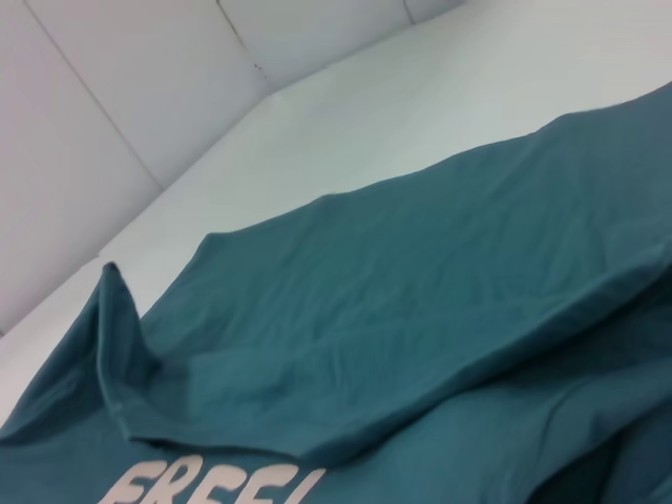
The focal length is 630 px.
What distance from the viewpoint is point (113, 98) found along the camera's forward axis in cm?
115.7

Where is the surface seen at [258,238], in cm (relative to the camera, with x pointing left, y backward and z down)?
(8.8, -67.2, -1.7)

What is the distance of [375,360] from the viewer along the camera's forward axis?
1.251 feet

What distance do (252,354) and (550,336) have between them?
0.740 ft

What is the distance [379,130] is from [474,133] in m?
0.194

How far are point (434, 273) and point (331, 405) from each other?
11.9 cm

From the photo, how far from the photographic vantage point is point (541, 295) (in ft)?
1.163

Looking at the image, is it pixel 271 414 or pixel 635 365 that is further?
pixel 271 414

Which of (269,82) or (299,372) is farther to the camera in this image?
(269,82)

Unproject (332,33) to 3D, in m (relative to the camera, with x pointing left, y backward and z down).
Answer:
(0.019, -1.279, -0.444)

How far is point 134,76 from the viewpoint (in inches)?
47.01

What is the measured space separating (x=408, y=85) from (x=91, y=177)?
58.2 centimetres

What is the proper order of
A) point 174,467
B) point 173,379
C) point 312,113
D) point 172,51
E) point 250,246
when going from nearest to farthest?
point 174,467, point 173,379, point 250,246, point 312,113, point 172,51

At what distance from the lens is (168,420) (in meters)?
0.434

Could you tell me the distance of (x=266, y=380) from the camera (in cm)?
41.9

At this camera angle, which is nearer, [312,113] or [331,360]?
[331,360]

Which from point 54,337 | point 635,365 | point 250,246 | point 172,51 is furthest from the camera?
point 172,51

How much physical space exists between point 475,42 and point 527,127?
377 millimetres

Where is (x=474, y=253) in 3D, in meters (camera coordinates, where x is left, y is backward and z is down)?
(-0.088, -0.426, -0.001)

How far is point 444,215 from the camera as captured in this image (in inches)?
19.28

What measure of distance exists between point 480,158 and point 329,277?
0.166 m

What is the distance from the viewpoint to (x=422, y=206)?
52.4 cm

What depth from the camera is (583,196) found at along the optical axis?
411 mm
